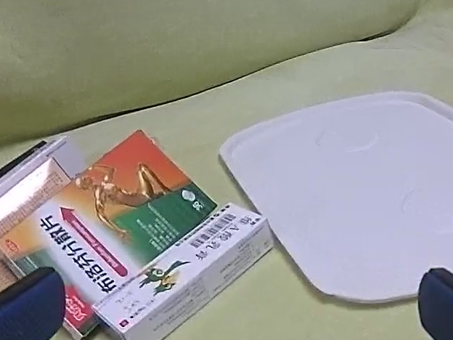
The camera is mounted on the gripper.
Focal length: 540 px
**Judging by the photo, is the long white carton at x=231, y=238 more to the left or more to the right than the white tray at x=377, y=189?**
left

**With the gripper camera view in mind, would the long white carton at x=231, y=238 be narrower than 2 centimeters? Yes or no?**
no

